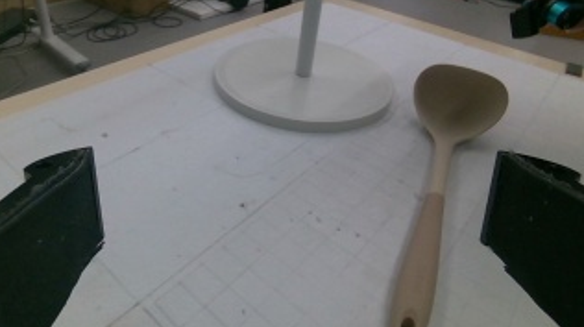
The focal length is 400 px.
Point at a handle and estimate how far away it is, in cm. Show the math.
Location: (416, 285)
Opposite edges: (399, 269), (437, 276)
Apparent span = √((437 − 399)² + (276 − 269)²) = 39 px
Real span ≈ 2.4 cm
Distance from the camera = focal length × real span ÷ apparent span = 400 × 2.4 ÷ 39 = 24.6 cm
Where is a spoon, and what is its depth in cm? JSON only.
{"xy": [459, 95], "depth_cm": 40.0}
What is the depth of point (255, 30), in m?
0.608
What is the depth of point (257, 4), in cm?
266.9
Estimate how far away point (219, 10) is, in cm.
249.2
